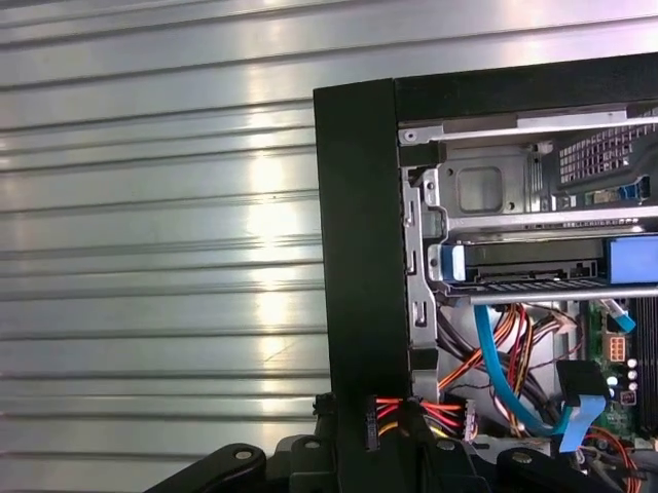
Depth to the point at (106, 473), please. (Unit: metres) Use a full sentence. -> The estimated depth of the point at (106, 473) from the camera is 0.396 m.
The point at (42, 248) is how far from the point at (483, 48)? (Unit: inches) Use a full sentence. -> The direct distance between the point at (483, 48) and the point at (42, 248) works out to 17.5 in.
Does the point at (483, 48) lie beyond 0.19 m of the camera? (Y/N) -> Y
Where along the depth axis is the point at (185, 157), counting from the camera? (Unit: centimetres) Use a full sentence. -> From where the picture was taken, the point at (185, 157) is about 37.0 cm away.
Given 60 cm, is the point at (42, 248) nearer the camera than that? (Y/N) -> Y
